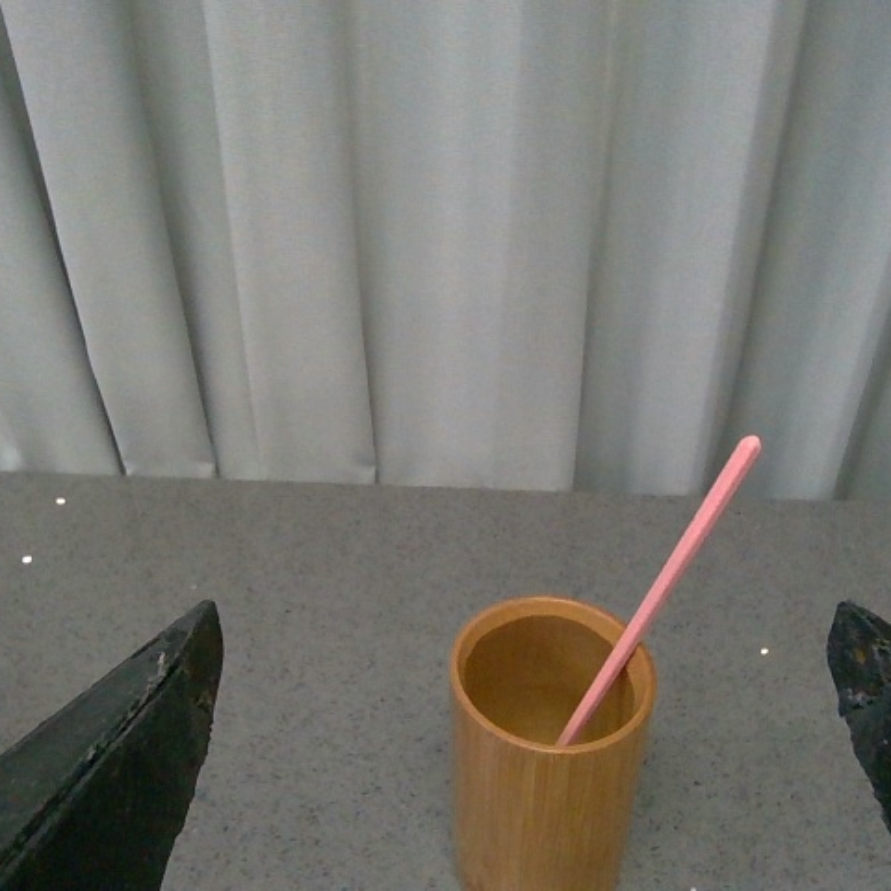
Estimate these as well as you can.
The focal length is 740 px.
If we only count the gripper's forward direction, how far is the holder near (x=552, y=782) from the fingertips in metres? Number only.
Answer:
0.100
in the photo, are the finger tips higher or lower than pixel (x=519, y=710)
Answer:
higher
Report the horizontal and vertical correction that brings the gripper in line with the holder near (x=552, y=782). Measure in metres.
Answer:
0.030 to the right, 0.172 down
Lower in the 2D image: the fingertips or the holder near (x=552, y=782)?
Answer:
the holder near (x=552, y=782)
